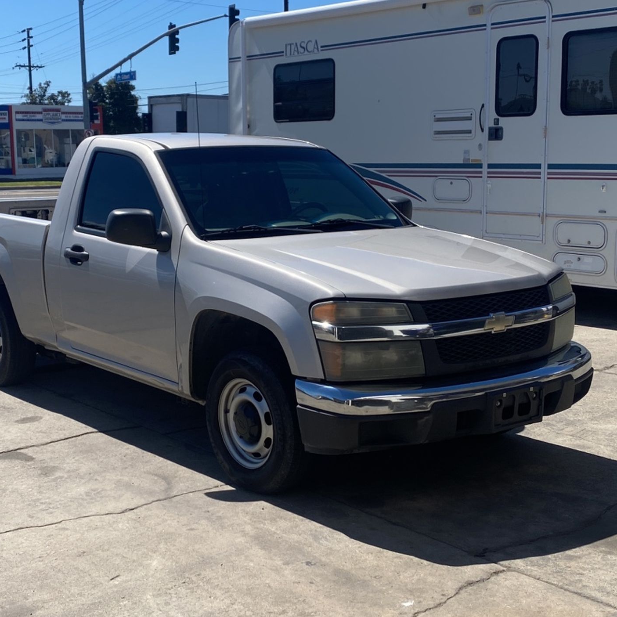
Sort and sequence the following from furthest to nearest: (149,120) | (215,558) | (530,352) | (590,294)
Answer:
1. (149,120)
2. (590,294)
3. (530,352)
4. (215,558)

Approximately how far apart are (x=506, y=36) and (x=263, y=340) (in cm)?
604

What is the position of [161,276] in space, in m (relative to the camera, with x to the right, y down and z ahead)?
(-0.83, -0.18, 5.69)

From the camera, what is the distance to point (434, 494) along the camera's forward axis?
211 inches

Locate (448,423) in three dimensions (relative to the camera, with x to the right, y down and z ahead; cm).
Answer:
(65, 54, 480)

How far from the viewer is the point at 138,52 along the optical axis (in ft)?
50.2

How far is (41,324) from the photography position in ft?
22.5

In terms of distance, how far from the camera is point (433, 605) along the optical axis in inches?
160

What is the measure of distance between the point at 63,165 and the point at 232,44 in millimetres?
49327

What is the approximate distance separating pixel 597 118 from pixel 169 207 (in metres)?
5.37

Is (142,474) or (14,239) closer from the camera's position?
(142,474)

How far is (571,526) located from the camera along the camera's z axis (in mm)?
4935

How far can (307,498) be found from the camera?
527cm

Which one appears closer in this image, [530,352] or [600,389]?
[530,352]

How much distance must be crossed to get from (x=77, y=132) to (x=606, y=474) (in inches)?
2260

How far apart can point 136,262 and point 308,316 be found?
1.48 meters

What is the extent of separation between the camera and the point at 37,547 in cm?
461

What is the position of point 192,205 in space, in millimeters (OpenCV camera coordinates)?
(-668, -593, 5852)

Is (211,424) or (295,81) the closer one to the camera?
(211,424)

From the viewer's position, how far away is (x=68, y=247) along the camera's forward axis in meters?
6.45

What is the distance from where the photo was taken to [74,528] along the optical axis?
190 inches

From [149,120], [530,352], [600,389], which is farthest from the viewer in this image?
[149,120]

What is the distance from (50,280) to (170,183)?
1256mm
